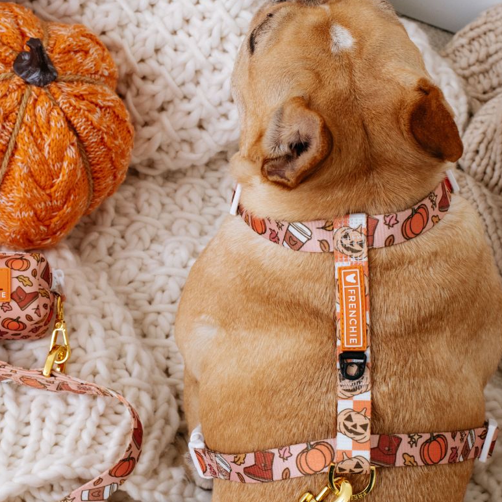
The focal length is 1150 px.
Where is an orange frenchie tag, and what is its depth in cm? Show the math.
Location: (352, 308)
Edges: (351, 265), (354, 349)
Size in the image = sqrt((354 - 351)^2 + (349 - 265)^2) = 84 px
Physical size ≈ 4.9 cm
Depth = focal length * physical size / size in the image = 1150 * 4.9 / 84 = 67.1 cm
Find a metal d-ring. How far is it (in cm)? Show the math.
Location: (357, 494)
Edges: (328, 477), (374, 486)
Size in the image = sqrt((374 - 328)^2 + (486 - 477)^2) = 47 px
Physical size ≈ 2.6 cm
Depth = focal length * physical size / size in the image = 1150 * 2.6 / 47 = 63.6 cm
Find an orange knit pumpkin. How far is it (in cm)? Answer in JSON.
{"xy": [9, 125], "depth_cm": 76.1}
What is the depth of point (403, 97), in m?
0.661
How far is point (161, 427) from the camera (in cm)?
82.9
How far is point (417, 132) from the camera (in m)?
0.656
